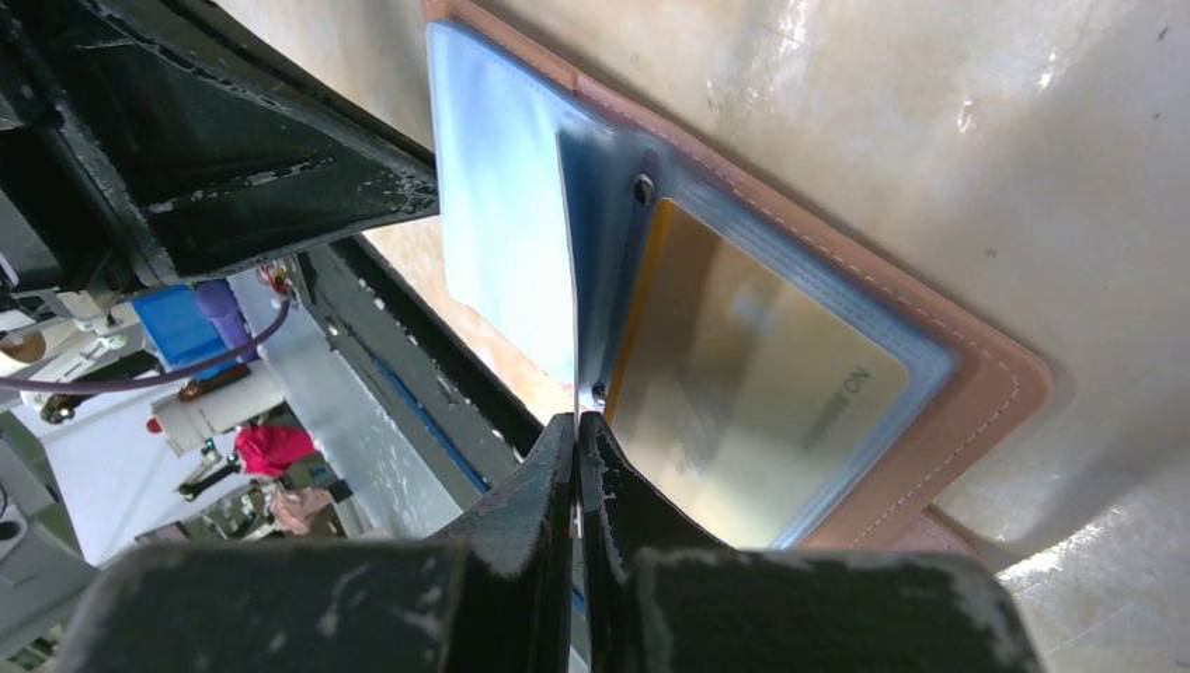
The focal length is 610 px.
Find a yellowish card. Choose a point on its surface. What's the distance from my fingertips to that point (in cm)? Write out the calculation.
Where the fingertips would meet: pixel (579, 424), depth: about 14.9 cm
Yellowish card: pixel (754, 386), depth: about 12.9 cm
Ahead = object depth - fingertip depth = 12.9 - 14.9 = -2.0 cm
Right of the fingertips: about 3.8 cm
Down from the fingertips: about -1.1 cm
Straight-line distance = sqrt(ahead^2 + right^2 + down^2) = sqrt((-2.0)^2 + 3.8^2 + (-1.1)^2) = 4.4 cm
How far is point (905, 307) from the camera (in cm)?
9.8
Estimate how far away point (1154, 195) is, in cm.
6.9
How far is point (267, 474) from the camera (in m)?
2.718
